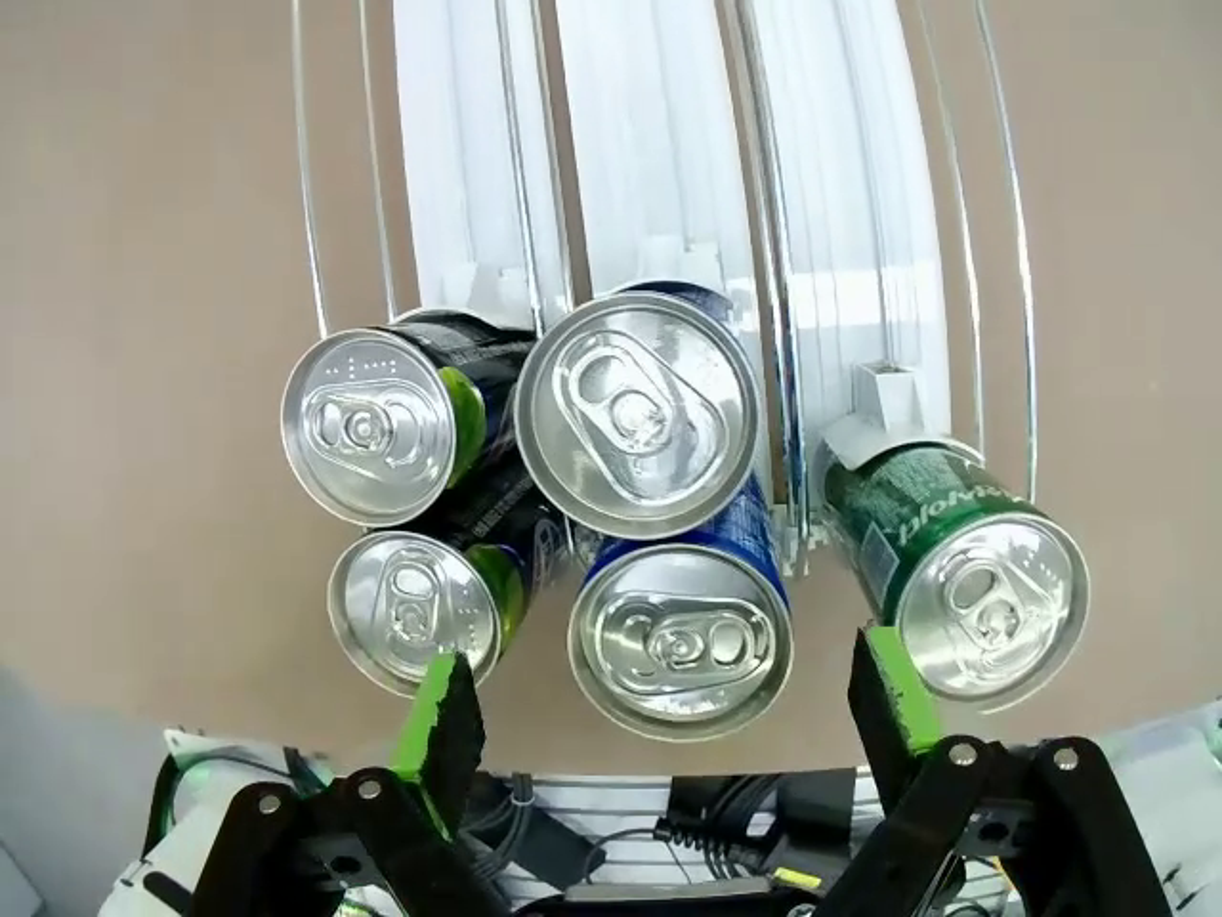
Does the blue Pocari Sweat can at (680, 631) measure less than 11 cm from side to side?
yep
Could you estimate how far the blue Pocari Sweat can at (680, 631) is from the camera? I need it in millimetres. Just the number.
152
